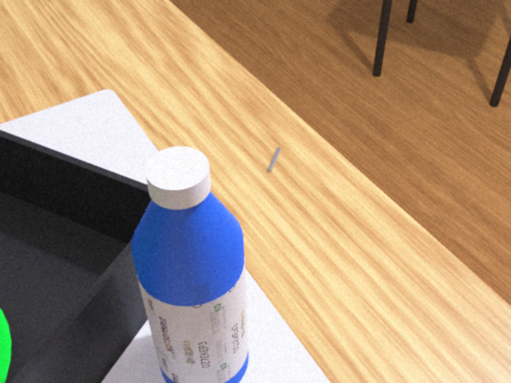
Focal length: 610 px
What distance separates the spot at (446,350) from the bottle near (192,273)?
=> 0.207 meters
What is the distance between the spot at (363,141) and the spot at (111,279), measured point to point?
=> Roughly 1.489 meters in a straight line.
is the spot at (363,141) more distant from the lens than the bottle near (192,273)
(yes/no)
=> yes
